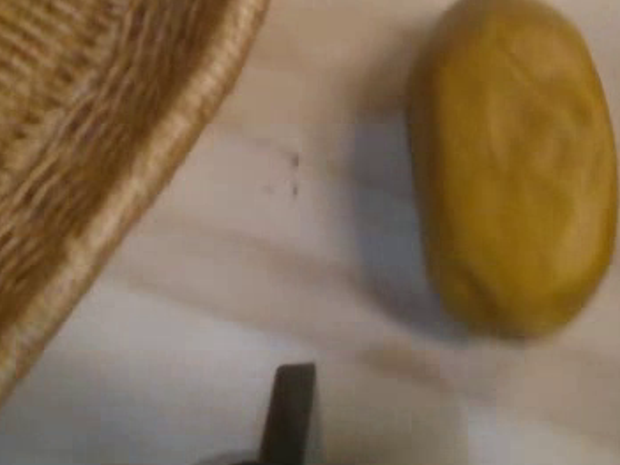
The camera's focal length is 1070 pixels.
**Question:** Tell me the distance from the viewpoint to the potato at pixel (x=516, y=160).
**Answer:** 25.5 cm.

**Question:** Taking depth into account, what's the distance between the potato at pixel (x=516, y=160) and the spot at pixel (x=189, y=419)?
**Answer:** 11.3 cm.

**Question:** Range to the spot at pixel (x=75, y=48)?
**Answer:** 29.6 cm.

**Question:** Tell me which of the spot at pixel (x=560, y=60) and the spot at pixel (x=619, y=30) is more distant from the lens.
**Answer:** The spot at pixel (x=619, y=30).

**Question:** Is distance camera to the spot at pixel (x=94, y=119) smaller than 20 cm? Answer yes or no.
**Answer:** No.

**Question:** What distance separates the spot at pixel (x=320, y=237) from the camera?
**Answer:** 29.9 cm.

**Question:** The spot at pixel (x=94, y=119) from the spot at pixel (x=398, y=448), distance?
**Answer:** 12.2 cm.

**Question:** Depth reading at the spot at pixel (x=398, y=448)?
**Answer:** 29.2 cm.

